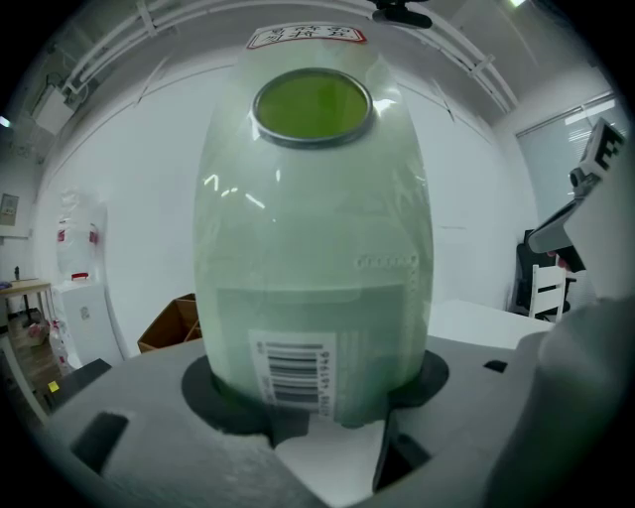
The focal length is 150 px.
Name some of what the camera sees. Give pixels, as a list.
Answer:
- pack (313, 248)

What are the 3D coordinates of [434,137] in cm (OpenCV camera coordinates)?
(74.1, -74.2, 66.6)

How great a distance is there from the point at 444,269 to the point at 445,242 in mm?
146

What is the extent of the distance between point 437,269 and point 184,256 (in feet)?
3.80

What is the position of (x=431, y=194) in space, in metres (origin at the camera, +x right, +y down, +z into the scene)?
(0.595, -0.308, 0.648)

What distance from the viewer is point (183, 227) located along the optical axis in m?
0.47

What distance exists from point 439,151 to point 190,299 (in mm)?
1338

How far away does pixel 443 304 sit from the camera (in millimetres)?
430

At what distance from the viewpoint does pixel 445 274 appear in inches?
26.41

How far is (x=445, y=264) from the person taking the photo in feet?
2.19

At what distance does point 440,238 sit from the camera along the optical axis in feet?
2.16

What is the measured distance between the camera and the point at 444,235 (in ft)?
2.17

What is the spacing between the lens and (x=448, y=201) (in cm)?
66.9

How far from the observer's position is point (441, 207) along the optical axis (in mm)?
658
